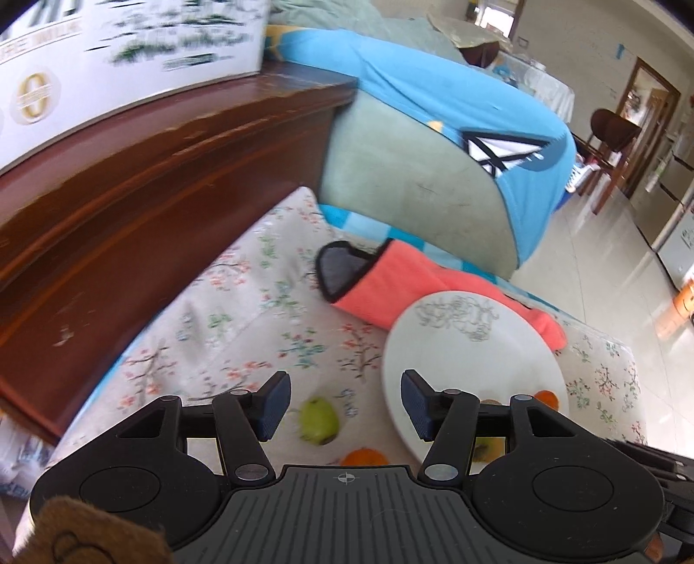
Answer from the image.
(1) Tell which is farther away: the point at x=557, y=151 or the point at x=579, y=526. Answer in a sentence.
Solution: Between the point at x=557, y=151 and the point at x=579, y=526, the more distant from the lens is the point at x=557, y=151.
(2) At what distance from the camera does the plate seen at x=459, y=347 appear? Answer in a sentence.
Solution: From the viewpoint of this photo, the plate seen at x=459, y=347 is 0.298 metres away.
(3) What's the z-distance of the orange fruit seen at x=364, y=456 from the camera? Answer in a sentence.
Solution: The camera sees the orange fruit seen at x=364, y=456 at a depth of 0.200 metres.
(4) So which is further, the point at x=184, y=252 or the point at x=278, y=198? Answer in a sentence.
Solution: In terms of distance to the camera, between the point at x=184, y=252 and the point at x=278, y=198 the larger belongs to the point at x=278, y=198.
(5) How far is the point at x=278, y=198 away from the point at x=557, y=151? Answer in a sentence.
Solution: Going straight from the point at x=278, y=198 to the point at x=557, y=151 covers 0.334 metres.
